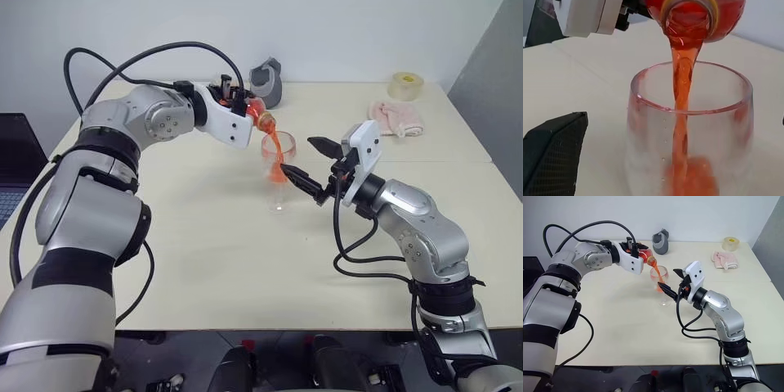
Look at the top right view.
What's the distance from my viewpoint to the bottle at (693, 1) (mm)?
I'd say 154 mm.
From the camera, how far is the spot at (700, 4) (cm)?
Depth: 15.6 cm.
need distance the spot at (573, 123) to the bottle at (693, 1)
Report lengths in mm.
Approximately 99 mm.
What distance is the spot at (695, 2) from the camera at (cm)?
Close to 15.5 cm.
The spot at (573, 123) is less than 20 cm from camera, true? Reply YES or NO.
YES
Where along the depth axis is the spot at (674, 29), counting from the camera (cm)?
The camera is 16.3 cm from the spot at (674, 29).
